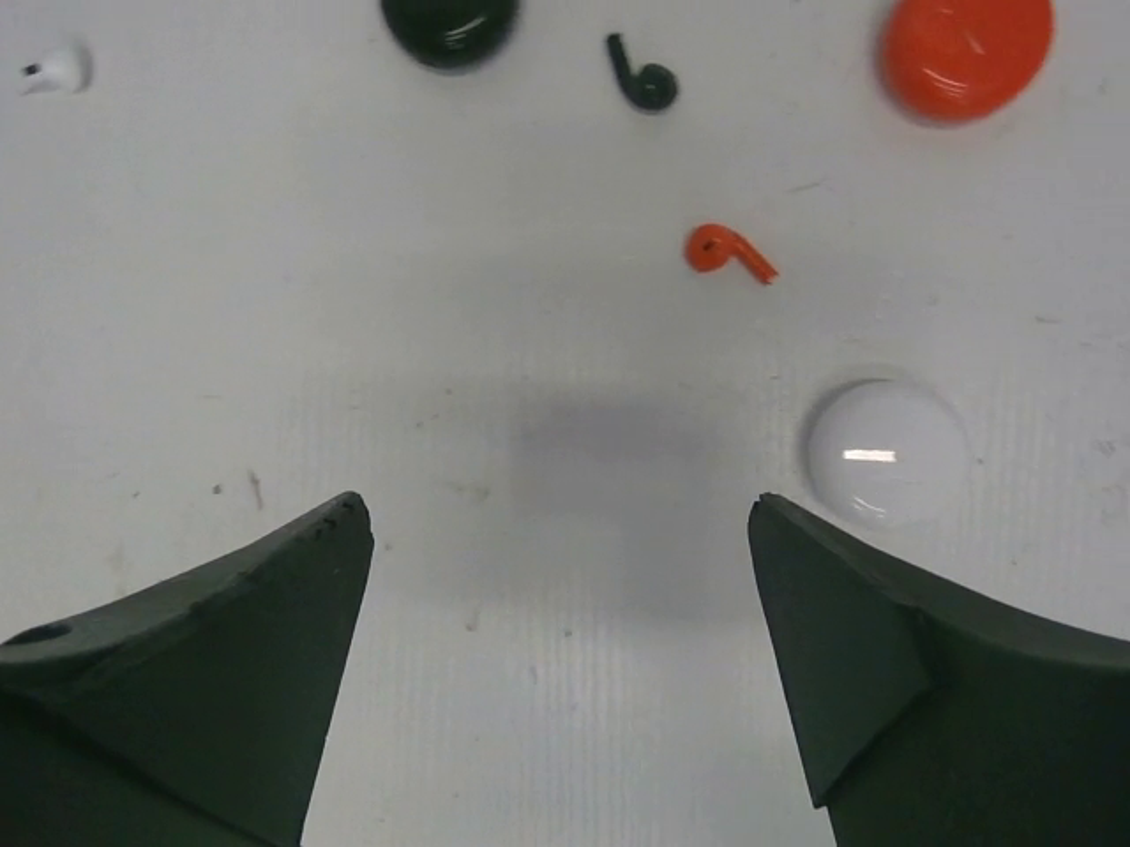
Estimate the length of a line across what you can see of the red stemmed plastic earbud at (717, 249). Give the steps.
Actual span ≈ 2.7 cm
Edges: (688, 244), (766, 259)
Span in the image = √((766 − 688)² + (259 − 244)²) = 79 px
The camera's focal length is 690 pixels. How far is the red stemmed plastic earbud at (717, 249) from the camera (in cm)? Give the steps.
Depth = focal length × actual span ÷ span in the image = 690 × 2.7 ÷ 79 = 23.6 cm
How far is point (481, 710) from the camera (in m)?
0.257
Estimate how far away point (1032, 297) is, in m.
0.227
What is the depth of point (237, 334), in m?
0.262
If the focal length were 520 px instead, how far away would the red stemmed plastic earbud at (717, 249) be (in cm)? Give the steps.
Depth = focal length × actual span ÷ span in the image = 520 × 2.7 ÷ 79 = 17.8 cm
